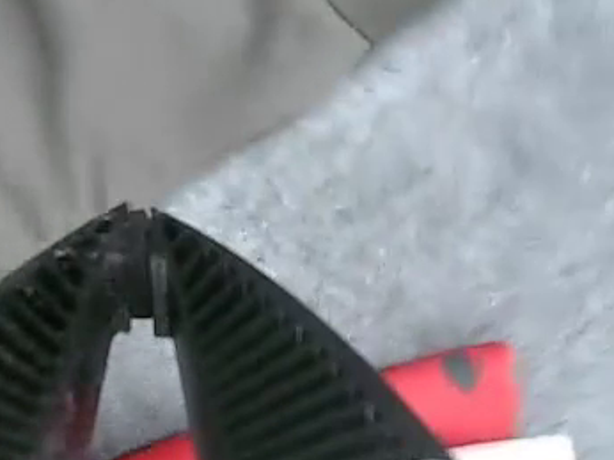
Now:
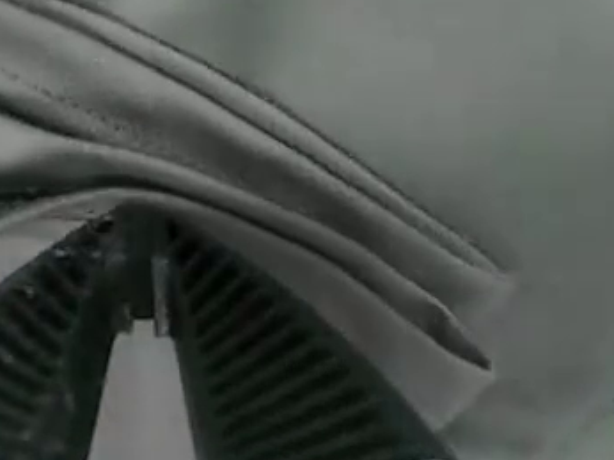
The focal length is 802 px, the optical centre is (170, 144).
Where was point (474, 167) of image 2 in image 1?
out of view
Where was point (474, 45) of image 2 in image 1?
out of view
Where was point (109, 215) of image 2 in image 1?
moved
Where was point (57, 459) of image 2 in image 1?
on the gripper
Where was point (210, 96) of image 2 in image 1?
out of view
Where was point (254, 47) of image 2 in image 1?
out of view
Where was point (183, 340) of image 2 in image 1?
on the gripper
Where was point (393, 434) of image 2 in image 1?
on the gripper
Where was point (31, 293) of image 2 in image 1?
on the gripper
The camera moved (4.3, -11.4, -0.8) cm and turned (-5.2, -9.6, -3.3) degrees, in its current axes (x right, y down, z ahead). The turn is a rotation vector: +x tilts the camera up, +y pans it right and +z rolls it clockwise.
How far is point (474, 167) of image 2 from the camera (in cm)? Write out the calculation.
Match in image 1: out of view, so can't triangulate
Estimated depth ≈ 13.5 cm
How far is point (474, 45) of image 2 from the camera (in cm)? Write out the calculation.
Match in image 1: out of view, so can't triangulate
Estimated depth ≈ 12.7 cm
